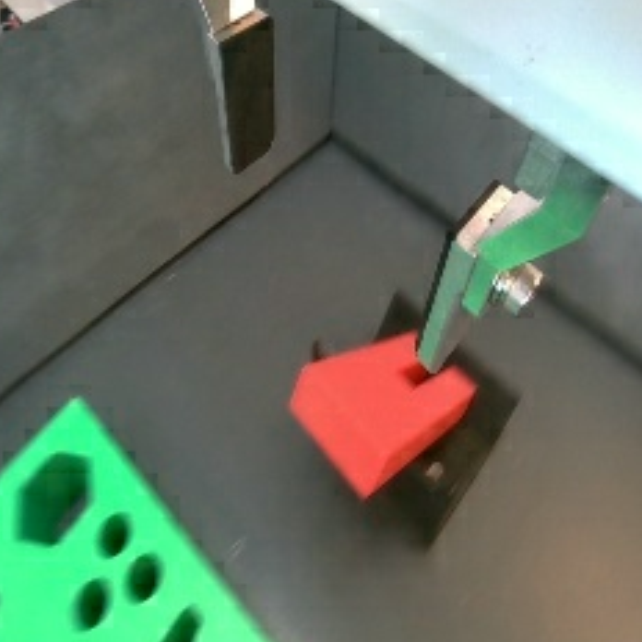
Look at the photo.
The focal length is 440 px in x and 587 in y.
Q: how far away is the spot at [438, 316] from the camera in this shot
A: It's roughly 5 inches from the lens.
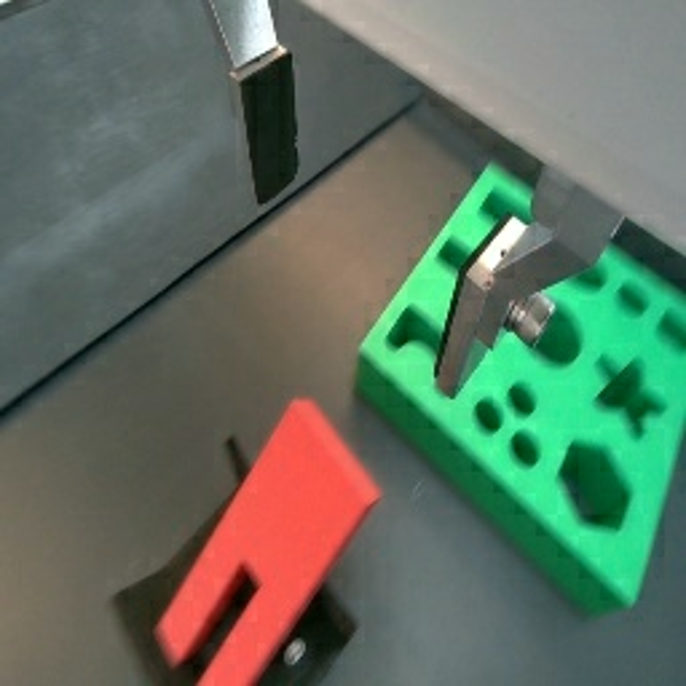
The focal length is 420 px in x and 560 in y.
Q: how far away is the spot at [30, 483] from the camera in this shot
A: It's roughly 13 inches from the lens.
